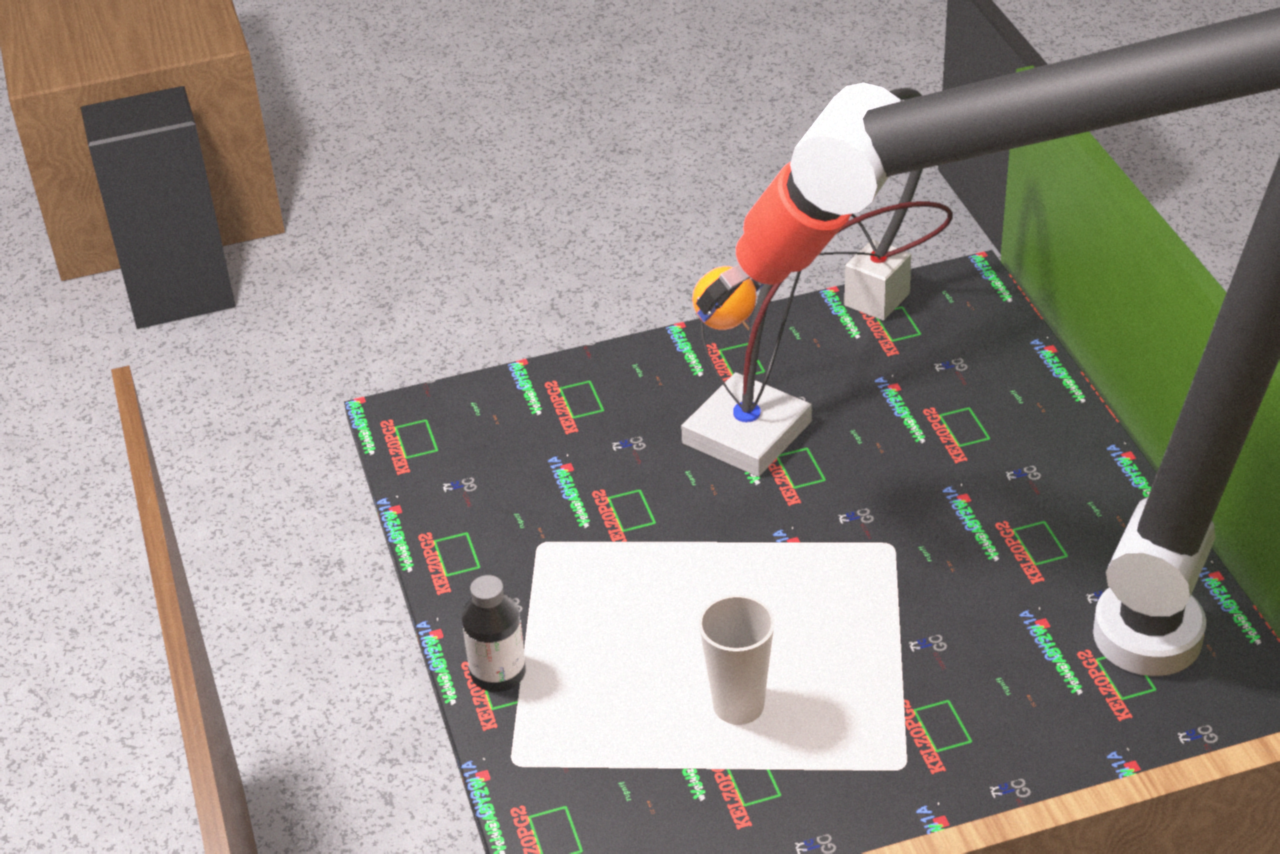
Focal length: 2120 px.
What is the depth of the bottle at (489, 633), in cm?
197.1
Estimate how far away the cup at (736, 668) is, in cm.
203.8
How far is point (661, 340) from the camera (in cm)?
242.4
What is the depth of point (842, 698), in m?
2.01
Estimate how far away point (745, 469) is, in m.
2.25
